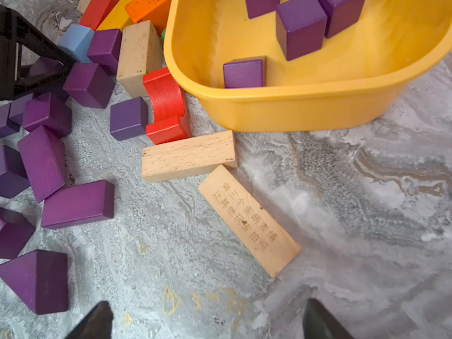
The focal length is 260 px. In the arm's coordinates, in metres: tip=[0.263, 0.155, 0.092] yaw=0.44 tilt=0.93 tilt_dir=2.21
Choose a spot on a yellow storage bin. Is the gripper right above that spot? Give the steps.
Yellow storage bin: at (293, 108)
Going straight down, the gripper lands at: (236, 308)
Gap right in the image ≈ 0.046 m
Gap up in the image ≈ 0.099 m
Image right, in the arm's axes = (cos(yaw), sin(yaw)) = (cos(0.44), sin(0.44)) = (0.905, 0.426)
Image up, in the arm's axes = (-sin(yaw), cos(yaw)) = (-0.426, 0.905)
Move = gap right × image right + gap up × image up = 0.046 × (0.905, 0.426) + 0.099 × (-0.426, 0.905) = (-0.001, 0.109) m
Goal = tip + move = (0.263, 0.155) + (-0.001, 0.109) = (0.262, 0.264) m
Length of the move = √((-0.001)² + 0.109²) = 0.109 m
Lined up (within 0.02 m)? 0.109 ≥ 0.02, so no
